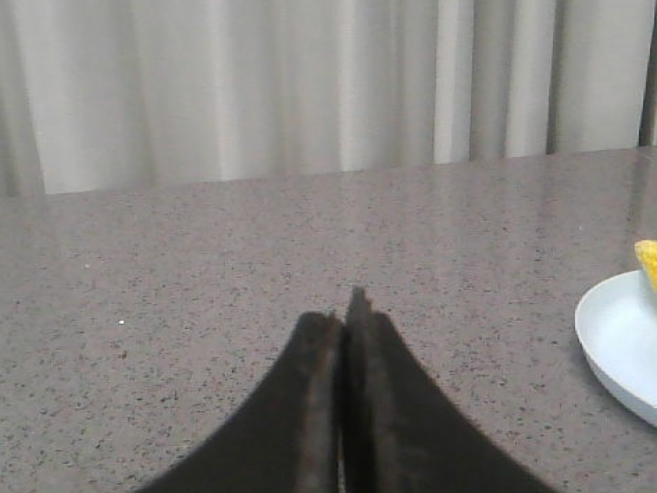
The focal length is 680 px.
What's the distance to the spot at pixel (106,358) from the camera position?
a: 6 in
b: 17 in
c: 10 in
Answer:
b
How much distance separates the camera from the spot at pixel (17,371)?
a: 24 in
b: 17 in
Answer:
b
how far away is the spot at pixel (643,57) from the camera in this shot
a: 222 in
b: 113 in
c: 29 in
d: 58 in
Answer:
c
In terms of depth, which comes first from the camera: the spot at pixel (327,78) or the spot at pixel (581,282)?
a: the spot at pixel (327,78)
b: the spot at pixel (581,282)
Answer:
b
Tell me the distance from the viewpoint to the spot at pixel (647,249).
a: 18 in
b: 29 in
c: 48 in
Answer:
a
